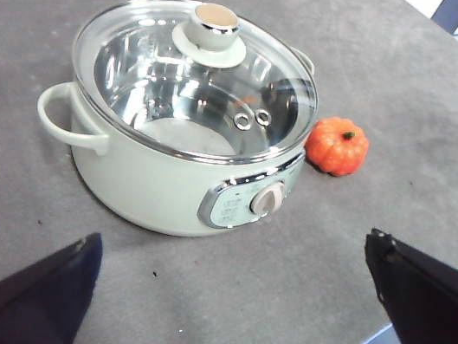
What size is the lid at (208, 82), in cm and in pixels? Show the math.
Physical size: about 23.8 cm
Edges: (73, 63), (316, 98)
Size in pixels = sqrt((316 - 73)^2 + (98 - 63)^2) = 246 px
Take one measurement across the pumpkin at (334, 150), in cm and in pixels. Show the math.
Physical size: about 7.9 cm
Edges: (325, 172), (348, 119)
Size in pixels = sqrt((348 - 325)^2 + (172 - 119)^2) = 58 px
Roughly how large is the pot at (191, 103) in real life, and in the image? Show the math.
Physical size: about 23.7 cm
Edges: (73, 52), (294, 183)
Size in pixels = sqrt((294 - 73)^2 + (183 - 52)^2) = 257 px
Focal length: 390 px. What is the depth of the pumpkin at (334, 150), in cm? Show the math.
Depth = focal length * physical size / size in pixels = 390 * 7.9 / 58 = 53.1 cm
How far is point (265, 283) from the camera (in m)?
0.409
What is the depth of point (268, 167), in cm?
34.4
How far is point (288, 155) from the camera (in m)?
0.359
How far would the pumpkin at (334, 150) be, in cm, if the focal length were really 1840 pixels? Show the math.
Depth = focal length * physical size / size in pixels = 1840 * 7.9 / 58 = 250.6 cm
